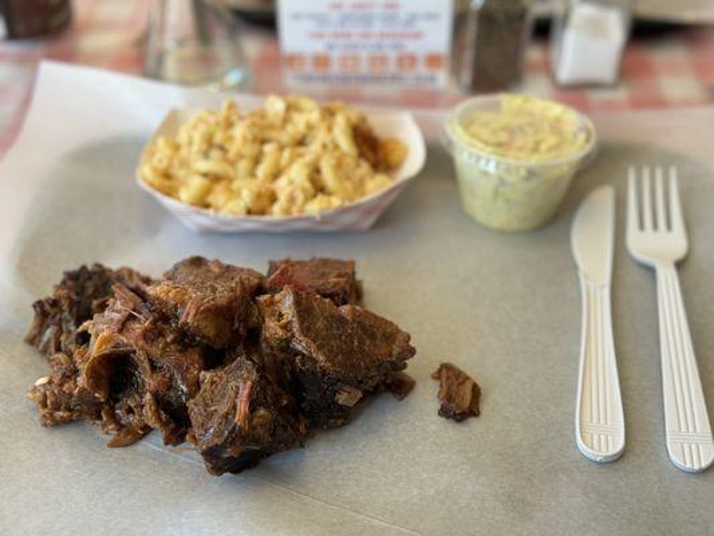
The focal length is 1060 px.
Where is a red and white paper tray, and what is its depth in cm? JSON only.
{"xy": [304, 221], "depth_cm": 56.2}
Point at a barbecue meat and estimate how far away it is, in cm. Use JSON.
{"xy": [216, 354], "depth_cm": 47.3}
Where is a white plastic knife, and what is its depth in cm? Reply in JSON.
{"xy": [598, 330], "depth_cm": 51.8}
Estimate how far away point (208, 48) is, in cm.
71.4
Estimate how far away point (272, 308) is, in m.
0.472
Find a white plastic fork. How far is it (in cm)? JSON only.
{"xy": [675, 337], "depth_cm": 51.3}
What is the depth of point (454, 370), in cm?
50.2
